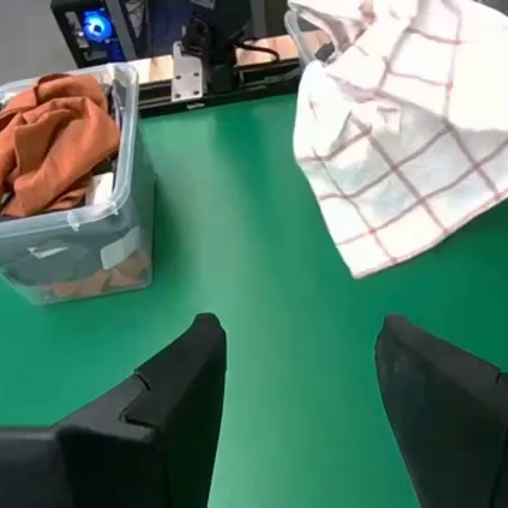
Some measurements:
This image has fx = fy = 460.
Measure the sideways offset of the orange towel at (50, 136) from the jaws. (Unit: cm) left by 22.5 cm
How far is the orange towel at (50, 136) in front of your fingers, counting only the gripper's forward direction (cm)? 38.6 cm
